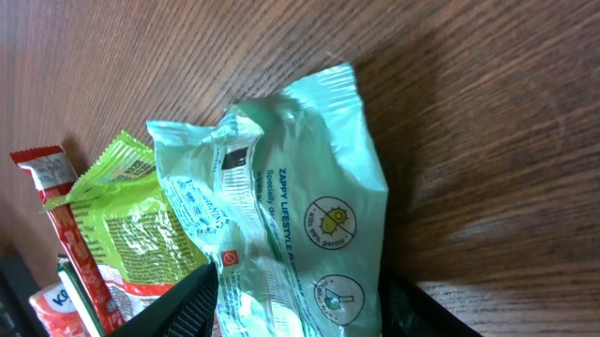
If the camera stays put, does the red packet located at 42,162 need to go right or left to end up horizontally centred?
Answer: right
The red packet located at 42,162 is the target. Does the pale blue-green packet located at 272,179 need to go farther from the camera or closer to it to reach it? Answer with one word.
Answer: farther
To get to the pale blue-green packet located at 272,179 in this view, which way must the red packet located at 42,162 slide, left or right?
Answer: right
